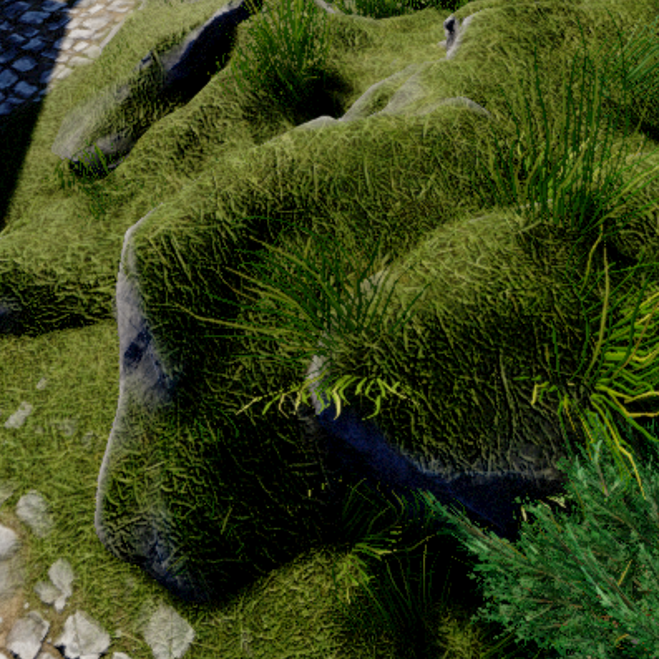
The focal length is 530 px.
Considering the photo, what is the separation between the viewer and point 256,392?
2.74 m

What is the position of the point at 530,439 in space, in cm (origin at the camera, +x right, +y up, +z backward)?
(89, -48, -266)

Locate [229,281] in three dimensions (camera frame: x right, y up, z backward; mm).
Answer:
(-549, 270, -2813)

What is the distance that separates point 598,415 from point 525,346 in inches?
17.5

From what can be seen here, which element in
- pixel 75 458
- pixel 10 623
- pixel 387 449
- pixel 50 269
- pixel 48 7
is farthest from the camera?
pixel 48 7

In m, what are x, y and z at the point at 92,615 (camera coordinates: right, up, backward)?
(-1.22, -1.44, -2.73)

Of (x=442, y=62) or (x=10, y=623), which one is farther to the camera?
(x=442, y=62)

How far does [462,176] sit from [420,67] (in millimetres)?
1238

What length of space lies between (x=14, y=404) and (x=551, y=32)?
15.8 ft

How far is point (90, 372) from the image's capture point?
347cm

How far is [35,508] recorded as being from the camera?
302 centimetres

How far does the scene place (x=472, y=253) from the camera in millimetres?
2888

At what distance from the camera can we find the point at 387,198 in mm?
3072

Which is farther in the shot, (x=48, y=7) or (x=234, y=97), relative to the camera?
(x=48, y=7)

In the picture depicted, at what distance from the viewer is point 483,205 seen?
3.03m

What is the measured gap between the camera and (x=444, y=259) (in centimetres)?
291

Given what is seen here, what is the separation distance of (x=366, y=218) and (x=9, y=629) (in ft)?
9.45

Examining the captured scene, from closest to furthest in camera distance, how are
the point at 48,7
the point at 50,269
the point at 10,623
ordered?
the point at 10,623, the point at 50,269, the point at 48,7

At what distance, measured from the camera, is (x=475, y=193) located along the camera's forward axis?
3205 millimetres

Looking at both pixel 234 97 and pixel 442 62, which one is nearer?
pixel 442 62

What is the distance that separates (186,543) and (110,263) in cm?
216

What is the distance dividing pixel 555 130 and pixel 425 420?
2246mm

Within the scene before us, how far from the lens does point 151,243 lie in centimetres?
278
